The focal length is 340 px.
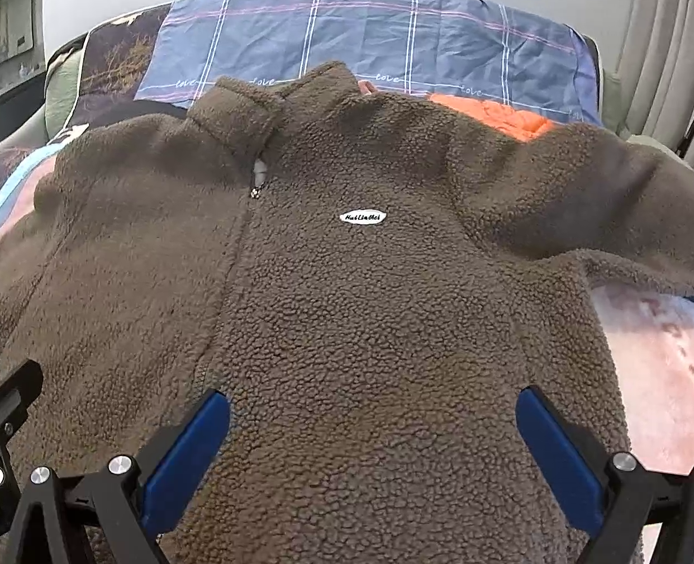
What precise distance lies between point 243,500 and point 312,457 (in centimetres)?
4.0

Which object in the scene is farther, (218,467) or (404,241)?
(404,241)

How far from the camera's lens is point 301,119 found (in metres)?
0.325

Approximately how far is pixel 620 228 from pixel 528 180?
10.7 cm

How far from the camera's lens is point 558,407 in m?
0.159

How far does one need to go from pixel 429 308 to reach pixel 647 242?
0.238 meters

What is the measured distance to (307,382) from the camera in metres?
0.187

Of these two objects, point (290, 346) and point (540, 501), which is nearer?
point (540, 501)

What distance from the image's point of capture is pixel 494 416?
15.5 centimetres

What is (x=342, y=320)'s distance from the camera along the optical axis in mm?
219

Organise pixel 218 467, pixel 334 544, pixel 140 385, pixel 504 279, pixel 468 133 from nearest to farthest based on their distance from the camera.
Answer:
pixel 334 544
pixel 218 467
pixel 140 385
pixel 504 279
pixel 468 133

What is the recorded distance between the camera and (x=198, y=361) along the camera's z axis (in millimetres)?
196

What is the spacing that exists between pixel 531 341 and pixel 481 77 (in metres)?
0.916

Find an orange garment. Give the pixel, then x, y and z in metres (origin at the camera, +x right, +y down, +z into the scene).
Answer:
(497,115), at (0.208, -0.239, 0.417)

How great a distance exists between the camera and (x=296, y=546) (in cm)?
10.8

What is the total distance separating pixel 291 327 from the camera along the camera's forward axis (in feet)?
0.712

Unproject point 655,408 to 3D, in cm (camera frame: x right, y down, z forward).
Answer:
(22.7, 9.3, 16.6)

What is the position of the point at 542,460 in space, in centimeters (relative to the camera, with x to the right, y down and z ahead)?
(5.6, 5.3, 7.9)
